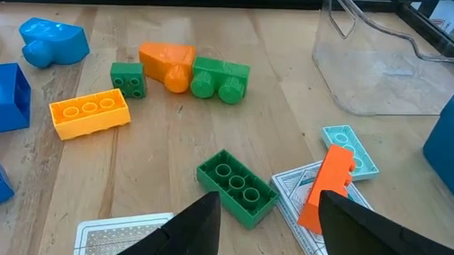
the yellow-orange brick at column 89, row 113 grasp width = 35 mm
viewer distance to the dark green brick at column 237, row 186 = 241 mm
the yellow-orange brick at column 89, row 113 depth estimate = 266 mm
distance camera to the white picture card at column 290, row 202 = 233 mm
